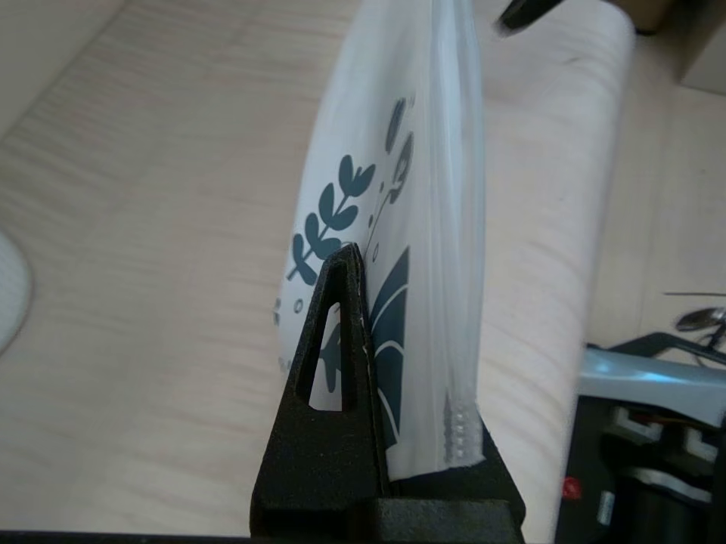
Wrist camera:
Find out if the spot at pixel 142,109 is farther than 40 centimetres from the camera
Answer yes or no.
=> No
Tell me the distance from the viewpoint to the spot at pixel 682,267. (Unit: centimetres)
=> That's 117.3 centimetres.
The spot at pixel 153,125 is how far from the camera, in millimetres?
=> Maybe 300 millimetres.
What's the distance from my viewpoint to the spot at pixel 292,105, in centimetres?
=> The camera is 30.9 centimetres from the spot at pixel 292,105.
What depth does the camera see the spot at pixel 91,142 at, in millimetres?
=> The spot at pixel 91,142 sits about 293 millimetres away.
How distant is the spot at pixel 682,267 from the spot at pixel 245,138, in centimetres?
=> I get 118.4 centimetres.
